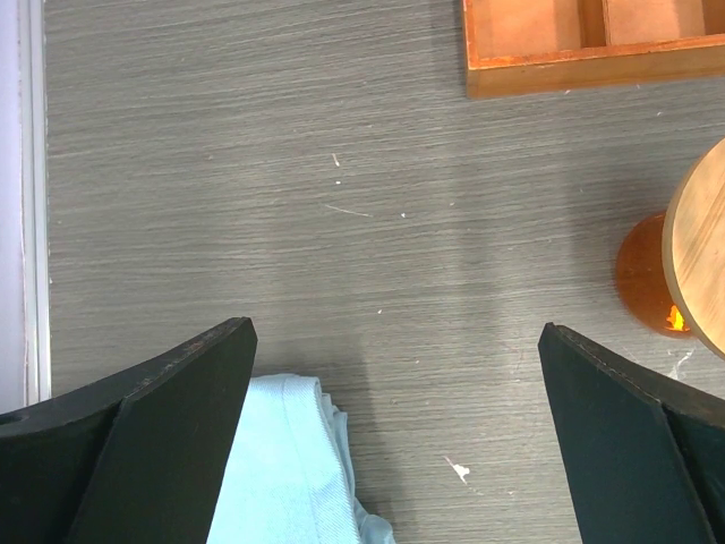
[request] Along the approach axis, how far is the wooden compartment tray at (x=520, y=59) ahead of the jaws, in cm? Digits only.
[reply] 22.5
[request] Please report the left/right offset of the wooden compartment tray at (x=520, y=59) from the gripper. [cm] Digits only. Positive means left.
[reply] -7.9
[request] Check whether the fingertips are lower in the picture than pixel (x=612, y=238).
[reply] yes
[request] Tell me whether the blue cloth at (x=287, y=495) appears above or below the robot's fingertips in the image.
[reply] below
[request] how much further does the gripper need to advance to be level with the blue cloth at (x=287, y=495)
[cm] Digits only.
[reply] 0.7
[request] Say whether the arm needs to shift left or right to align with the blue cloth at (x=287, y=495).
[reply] left
